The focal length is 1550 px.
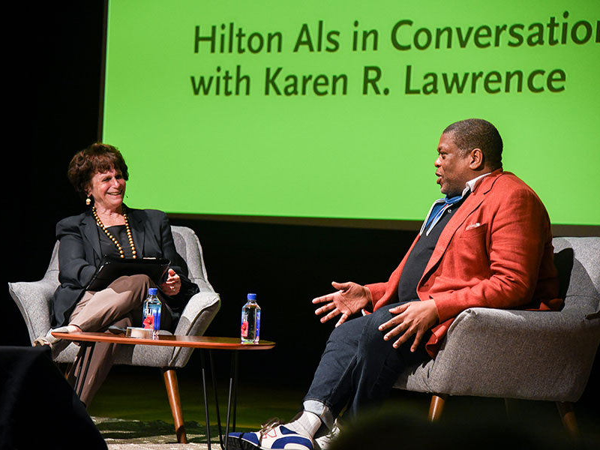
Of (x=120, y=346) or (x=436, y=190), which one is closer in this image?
(x=120, y=346)

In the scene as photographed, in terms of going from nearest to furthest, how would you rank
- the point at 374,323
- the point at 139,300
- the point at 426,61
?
the point at 374,323, the point at 139,300, the point at 426,61

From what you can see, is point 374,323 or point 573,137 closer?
point 374,323

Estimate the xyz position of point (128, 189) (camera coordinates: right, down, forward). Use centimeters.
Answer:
(-97, -20, 873)

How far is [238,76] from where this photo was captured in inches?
328

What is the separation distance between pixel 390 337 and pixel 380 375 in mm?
155

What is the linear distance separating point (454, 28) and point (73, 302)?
2397 millimetres

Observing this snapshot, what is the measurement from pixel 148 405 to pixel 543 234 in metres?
3.50

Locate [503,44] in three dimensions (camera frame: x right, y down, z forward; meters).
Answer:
(0.96, -0.85, 7.26)

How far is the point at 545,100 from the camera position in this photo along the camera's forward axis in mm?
7130

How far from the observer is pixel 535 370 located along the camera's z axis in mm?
4693

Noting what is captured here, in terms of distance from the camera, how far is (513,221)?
15.6 feet

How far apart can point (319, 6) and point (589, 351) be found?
11.6 ft

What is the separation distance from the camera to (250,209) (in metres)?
8.23

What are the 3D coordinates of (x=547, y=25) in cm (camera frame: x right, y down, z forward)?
(114, -92, 712)

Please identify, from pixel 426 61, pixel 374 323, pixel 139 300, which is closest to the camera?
pixel 374 323

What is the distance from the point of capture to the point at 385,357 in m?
4.62

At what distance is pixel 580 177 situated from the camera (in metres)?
6.99

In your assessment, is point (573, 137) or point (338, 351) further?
point (573, 137)

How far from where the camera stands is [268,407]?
8.01 meters

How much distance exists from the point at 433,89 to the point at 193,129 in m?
1.61

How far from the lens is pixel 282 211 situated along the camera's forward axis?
26.6 feet

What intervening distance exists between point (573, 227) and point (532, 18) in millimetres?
994
